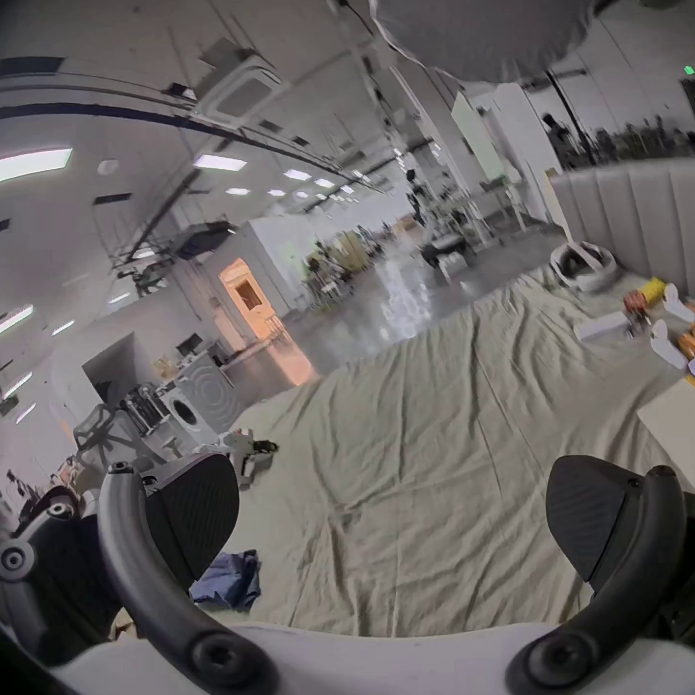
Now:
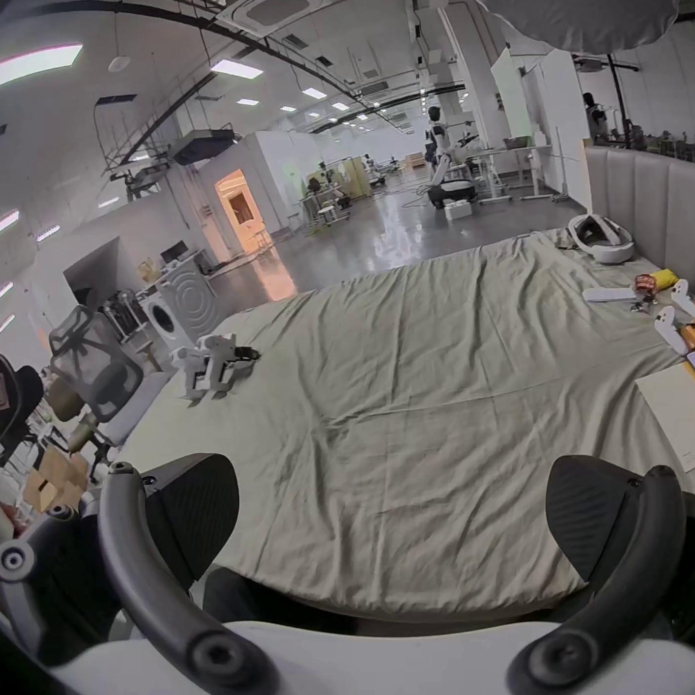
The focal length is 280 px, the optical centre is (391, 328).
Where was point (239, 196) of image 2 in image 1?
[245, 284]
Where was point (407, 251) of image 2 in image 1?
[417, 313]
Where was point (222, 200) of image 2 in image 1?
[229, 289]
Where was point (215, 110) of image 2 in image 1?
[208, 203]
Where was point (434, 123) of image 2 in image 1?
[412, 183]
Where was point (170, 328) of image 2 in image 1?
[192, 420]
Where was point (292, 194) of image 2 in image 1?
[295, 277]
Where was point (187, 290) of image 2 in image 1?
[205, 384]
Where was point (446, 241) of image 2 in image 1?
[449, 297]
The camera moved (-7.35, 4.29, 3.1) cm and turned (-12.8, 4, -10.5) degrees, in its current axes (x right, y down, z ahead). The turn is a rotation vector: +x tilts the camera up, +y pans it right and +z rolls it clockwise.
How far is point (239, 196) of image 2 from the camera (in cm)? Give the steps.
Same point in image 1: (245, 284)
Lens distortion: too large to triangulate
Depth ≈ 647.0 cm
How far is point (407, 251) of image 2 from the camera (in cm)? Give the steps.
Same point in image 1: (417, 313)
Lens distortion: small
Corrected for the turn = (417, 313) rotated by (12.8, -4, 10.5) degrees = (406, 252)
Shift in x = 406 − 407 = -1 px, too small to triangulate
Depth ≈ 290.6 cm
